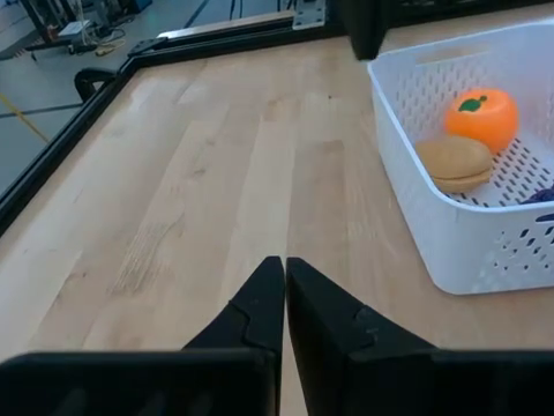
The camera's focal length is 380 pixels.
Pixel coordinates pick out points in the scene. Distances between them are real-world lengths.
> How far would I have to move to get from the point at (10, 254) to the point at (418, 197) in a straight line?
37.6 centimeters
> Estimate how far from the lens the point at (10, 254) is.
35.4 centimeters
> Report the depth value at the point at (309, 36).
61.1 centimeters
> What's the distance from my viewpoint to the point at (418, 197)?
24.2 centimeters
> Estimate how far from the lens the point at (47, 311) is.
29.5 centimeters
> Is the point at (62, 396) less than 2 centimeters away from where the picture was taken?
no
